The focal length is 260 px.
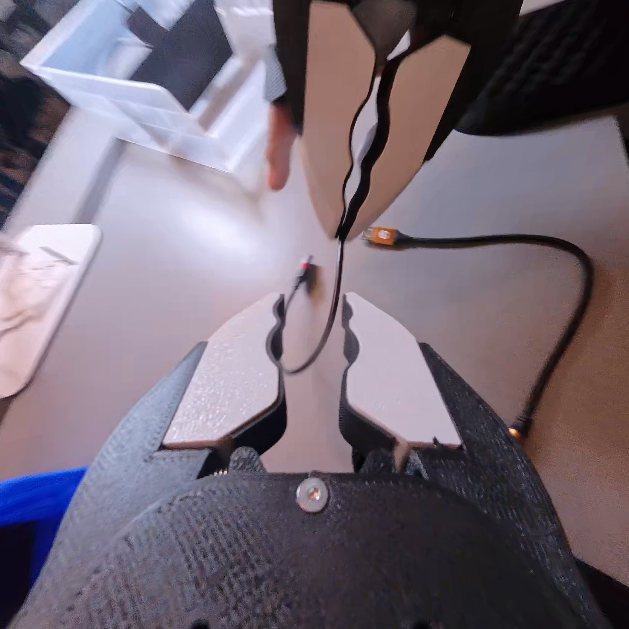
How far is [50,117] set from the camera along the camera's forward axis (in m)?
1.924

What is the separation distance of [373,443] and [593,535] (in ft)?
0.574

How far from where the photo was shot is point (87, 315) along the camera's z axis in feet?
0.992

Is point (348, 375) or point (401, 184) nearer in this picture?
point (348, 375)

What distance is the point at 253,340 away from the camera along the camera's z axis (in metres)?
0.094

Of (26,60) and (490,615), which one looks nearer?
(490,615)

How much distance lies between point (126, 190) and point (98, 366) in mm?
244

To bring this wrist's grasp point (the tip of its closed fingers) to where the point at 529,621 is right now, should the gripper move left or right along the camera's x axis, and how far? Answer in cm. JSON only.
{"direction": "right", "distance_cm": 3.0}

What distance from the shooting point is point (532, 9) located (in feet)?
0.904

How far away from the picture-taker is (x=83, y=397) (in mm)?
265

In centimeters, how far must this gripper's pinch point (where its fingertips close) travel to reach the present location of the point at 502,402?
14.3

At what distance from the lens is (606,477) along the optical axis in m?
0.148

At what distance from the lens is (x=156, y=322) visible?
27.3 centimetres

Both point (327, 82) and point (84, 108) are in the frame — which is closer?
point (327, 82)

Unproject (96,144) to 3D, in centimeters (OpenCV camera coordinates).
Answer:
(-35.3, -27.5, 42.8)

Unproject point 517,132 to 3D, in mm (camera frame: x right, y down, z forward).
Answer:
(180, -162, 235)

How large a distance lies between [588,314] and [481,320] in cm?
6.4

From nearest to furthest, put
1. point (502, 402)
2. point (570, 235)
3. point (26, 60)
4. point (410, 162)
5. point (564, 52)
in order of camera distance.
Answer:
point (410, 162) → point (502, 402) → point (570, 235) → point (564, 52) → point (26, 60)

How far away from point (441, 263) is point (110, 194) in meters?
0.439

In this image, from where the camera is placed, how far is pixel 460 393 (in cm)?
7.5

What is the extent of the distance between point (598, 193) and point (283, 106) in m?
0.240

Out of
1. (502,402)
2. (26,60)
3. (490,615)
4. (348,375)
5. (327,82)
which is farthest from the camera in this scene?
(26,60)

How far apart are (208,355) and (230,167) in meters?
0.295

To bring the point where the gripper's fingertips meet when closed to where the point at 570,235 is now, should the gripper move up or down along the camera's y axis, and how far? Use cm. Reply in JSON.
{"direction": "up", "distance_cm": 4.9}

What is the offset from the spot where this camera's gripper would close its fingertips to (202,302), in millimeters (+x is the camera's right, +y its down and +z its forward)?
(-112, -3, 121)

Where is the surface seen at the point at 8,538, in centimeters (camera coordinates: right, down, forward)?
(-24.3, 17.8, 20.9)

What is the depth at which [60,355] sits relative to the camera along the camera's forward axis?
292 mm
